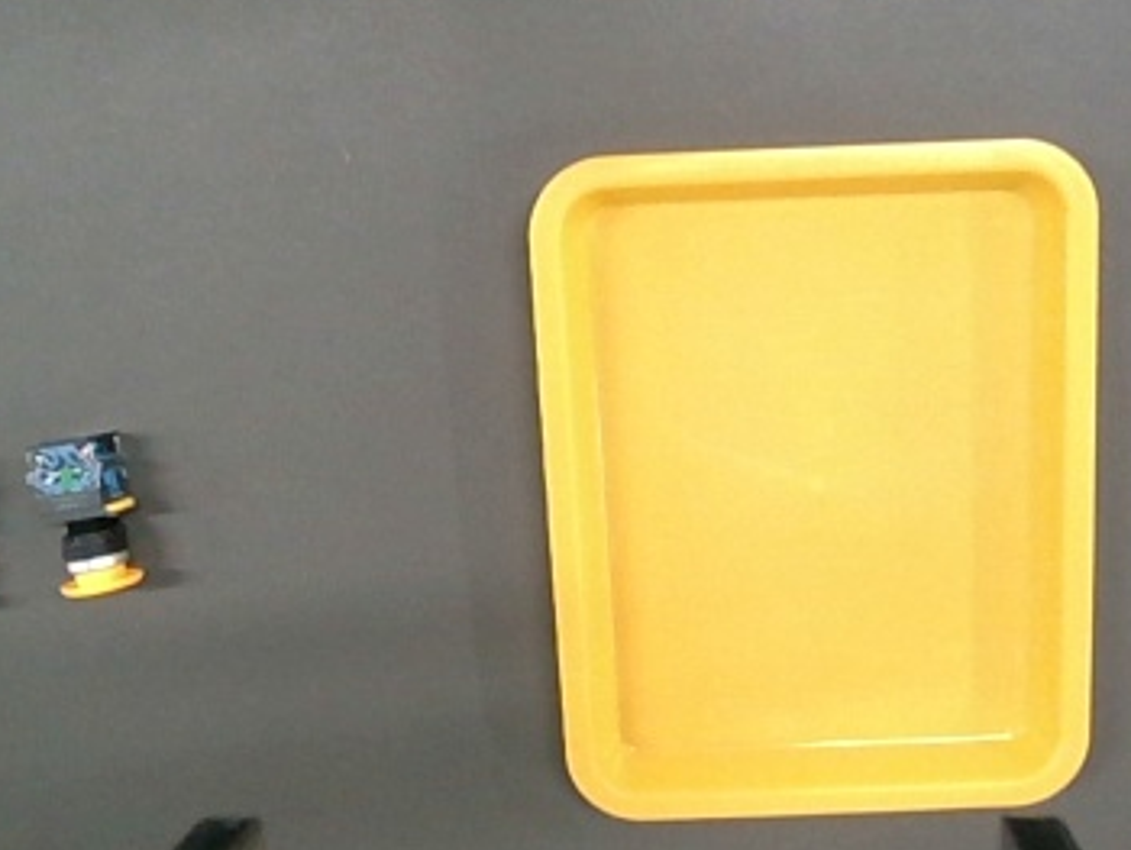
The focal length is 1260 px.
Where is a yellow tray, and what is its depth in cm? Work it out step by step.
Position in the image: (822, 353)
Edges: (811, 151), (835, 810)
Size in pixels = sqrt((835 - 811)**2 + (810 - 151)**2) = 659 px
True size ~ 33.5 cm
Distance = focal length * true size / size in pixels = 1260 * 33.5 / 659 = 64.1 cm
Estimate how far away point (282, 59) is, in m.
0.60
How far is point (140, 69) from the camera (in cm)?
60.3
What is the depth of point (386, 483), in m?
0.64
